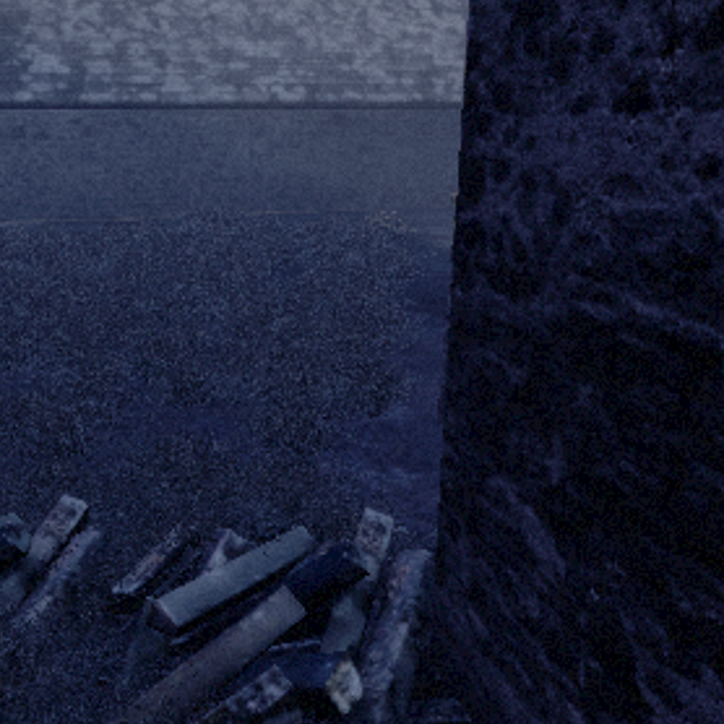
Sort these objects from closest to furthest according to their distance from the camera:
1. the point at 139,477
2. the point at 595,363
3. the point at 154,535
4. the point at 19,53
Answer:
the point at 595,363 < the point at 154,535 < the point at 139,477 < the point at 19,53

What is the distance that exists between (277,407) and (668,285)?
5.46 meters

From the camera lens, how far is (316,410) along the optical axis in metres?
8.18

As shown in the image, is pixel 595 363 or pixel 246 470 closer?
pixel 595 363

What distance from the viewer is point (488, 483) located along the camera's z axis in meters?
3.76

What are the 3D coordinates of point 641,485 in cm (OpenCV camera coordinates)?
(88, 39, 273)

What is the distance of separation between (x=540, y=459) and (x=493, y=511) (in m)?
0.52

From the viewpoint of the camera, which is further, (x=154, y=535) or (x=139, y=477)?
(x=139, y=477)

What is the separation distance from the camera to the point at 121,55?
21.4 m

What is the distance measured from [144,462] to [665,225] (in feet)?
15.5

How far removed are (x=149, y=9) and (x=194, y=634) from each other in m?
21.6

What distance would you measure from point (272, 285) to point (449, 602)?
9353 mm

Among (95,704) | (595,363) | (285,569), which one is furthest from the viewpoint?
(285,569)

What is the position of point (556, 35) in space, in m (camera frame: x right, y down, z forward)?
(0.67, -1.15, 2.99)

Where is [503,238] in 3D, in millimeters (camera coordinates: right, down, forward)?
(569, -507, 3458)

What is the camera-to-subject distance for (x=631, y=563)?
2.82 meters

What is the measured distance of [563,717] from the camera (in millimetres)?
3334

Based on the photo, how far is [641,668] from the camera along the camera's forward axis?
2832mm

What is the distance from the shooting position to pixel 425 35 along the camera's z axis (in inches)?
968

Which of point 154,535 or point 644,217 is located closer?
point 644,217

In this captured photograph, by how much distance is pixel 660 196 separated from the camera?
8.34 ft

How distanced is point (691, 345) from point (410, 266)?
12.6 m

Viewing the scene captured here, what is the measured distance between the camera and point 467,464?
3.95 metres
